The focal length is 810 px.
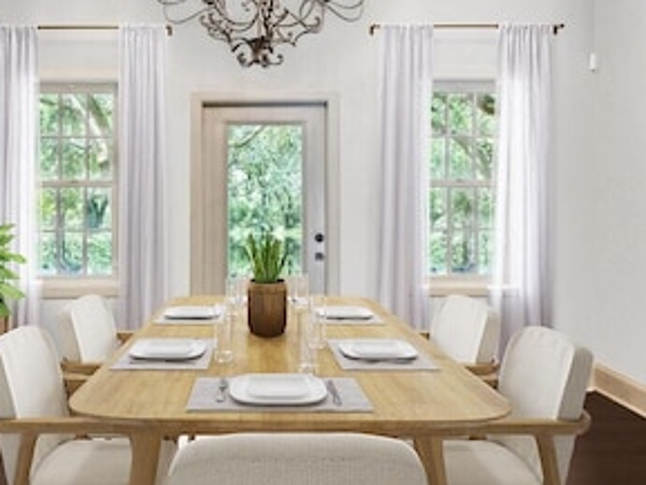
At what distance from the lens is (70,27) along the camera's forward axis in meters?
5.30

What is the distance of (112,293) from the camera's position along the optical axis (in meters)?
5.50

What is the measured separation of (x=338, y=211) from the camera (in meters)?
5.55

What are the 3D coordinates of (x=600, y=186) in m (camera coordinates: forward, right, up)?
(5.50, 1.81, 0.38)

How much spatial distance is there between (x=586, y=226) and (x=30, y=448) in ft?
14.5

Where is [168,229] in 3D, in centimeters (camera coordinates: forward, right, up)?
(543, -105, 9)

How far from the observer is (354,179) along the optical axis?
556cm

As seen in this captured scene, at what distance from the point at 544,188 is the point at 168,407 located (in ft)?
13.6

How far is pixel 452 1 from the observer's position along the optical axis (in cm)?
553

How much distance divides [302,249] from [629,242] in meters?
2.07

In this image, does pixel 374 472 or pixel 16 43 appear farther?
pixel 16 43

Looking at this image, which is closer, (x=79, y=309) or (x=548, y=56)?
(x=79, y=309)

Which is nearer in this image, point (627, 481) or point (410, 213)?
point (627, 481)

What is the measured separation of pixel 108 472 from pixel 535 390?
124 centimetres

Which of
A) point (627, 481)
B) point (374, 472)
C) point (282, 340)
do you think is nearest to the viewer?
point (374, 472)

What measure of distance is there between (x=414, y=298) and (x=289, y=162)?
1.26m

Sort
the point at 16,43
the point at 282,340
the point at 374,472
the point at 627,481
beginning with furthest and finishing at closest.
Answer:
the point at 16,43 → the point at 627,481 → the point at 282,340 → the point at 374,472

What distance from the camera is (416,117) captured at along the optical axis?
5451 millimetres

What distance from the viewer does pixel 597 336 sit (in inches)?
220

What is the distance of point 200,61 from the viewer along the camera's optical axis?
17.8 feet

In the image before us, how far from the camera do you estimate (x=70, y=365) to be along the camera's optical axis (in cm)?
268

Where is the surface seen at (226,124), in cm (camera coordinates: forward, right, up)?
(554, -67, 82)

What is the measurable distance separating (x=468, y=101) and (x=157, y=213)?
2280mm
